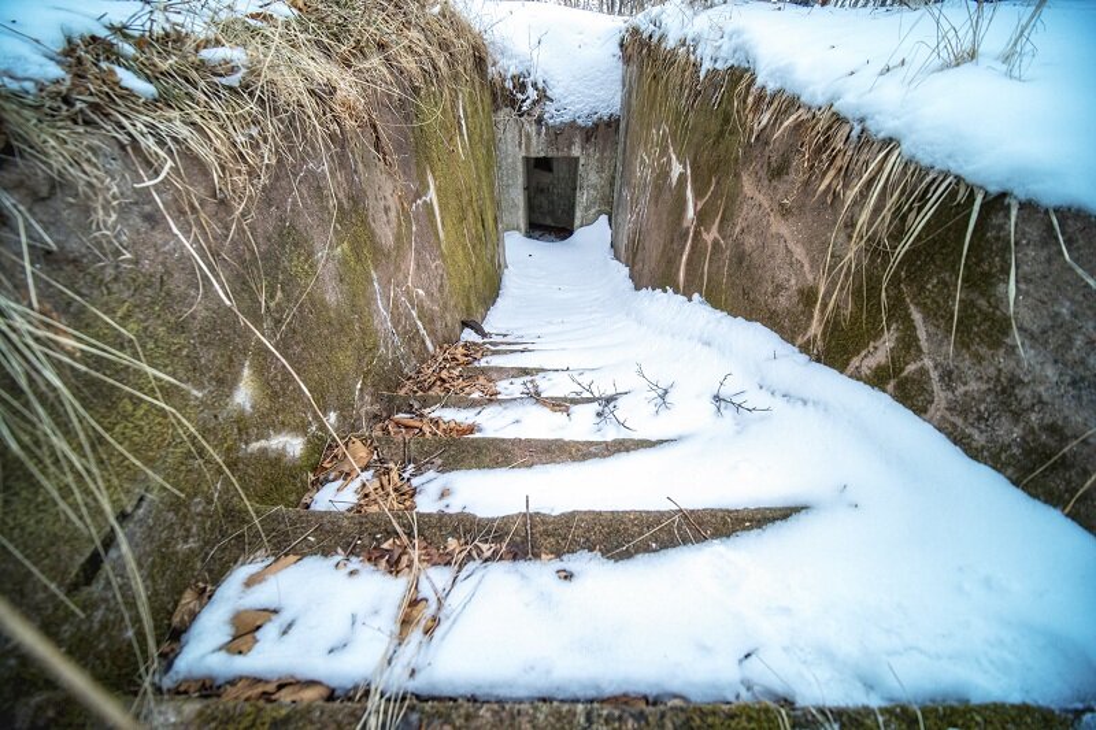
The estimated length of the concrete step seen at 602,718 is one thousand one hundred ninety-seven millimetres.
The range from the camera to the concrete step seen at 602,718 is six hundred forty-three millimetres.
